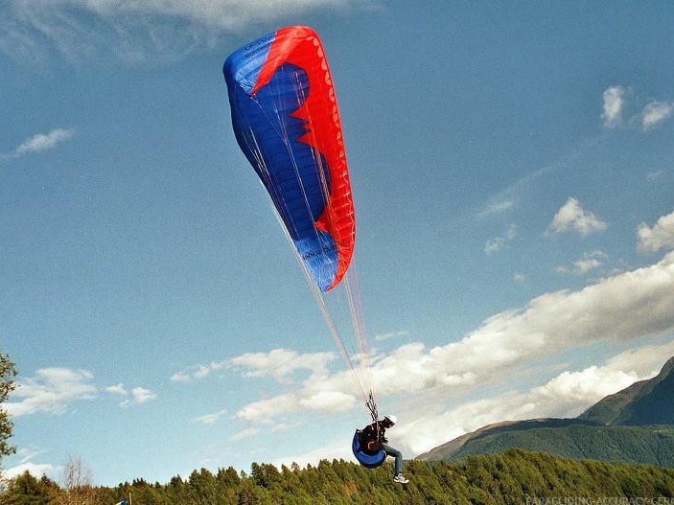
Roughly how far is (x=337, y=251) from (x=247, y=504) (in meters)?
50.9

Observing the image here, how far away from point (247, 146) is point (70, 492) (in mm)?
33712

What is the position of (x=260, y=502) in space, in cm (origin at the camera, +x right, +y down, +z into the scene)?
(-898, 2922, 6213)

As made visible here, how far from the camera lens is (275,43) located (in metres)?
17.0

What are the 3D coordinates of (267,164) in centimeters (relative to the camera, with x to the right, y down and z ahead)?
(-235, -302, 1807)

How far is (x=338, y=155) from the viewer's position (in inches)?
726

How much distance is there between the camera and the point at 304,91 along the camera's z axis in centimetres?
1751

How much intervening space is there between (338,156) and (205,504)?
52.8m

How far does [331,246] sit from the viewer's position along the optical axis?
19584mm

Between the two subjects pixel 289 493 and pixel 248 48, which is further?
pixel 289 493

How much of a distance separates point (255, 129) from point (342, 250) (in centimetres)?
544

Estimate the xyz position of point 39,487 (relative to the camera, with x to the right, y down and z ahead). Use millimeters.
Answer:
(-19426, 15327, 34937)

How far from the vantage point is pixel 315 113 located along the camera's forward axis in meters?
17.8

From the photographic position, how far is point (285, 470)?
7552 centimetres

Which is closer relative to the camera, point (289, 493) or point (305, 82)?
point (305, 82)

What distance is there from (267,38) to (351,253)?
317 inches

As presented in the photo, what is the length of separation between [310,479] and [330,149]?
68821 mm

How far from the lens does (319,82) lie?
57.7 feet

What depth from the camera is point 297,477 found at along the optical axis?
75.2 meters

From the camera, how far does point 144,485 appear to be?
193ft
